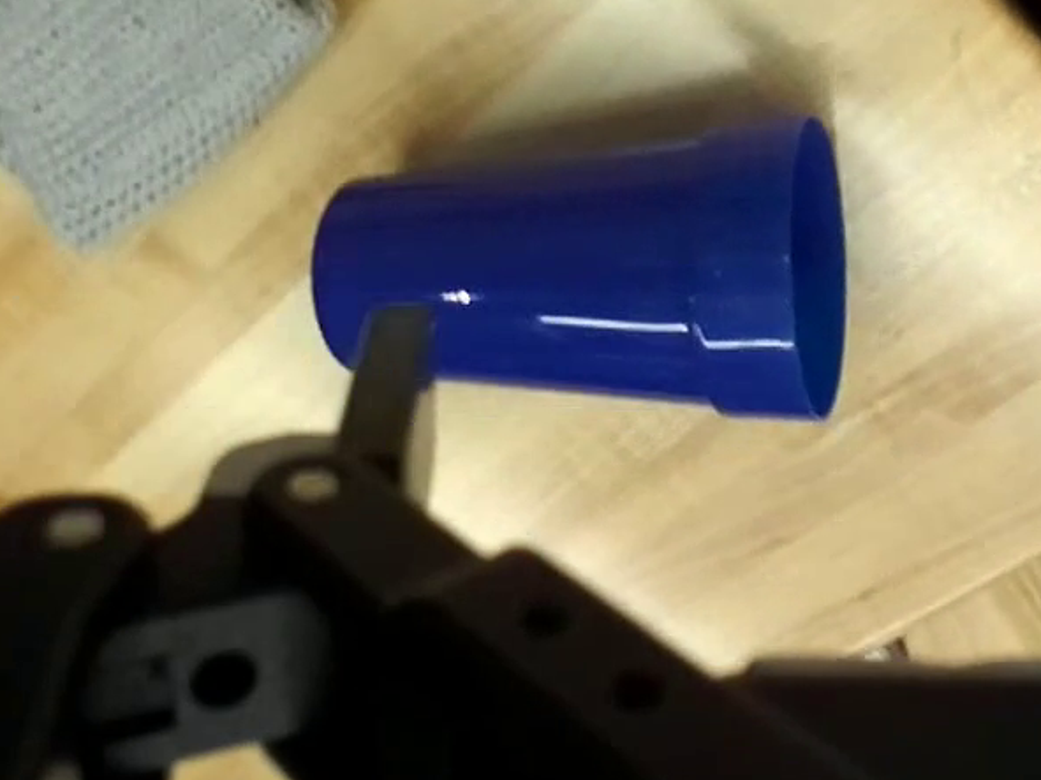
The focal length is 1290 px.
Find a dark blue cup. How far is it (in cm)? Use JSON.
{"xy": [629, 272], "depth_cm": 35.7}
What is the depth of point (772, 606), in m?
0.459
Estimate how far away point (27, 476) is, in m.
0.545
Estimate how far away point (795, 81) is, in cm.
39.8
